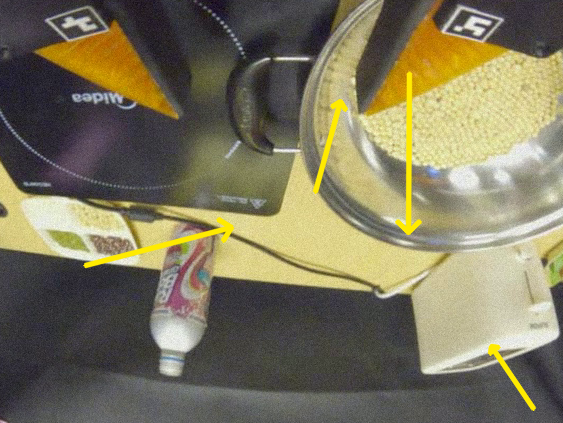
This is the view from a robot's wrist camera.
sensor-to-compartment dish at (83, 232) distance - 41.4 centimetres.
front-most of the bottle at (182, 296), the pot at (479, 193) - The pot.
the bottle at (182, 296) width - 6.3 centimetres.
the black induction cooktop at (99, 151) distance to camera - 23.8 centimetres.
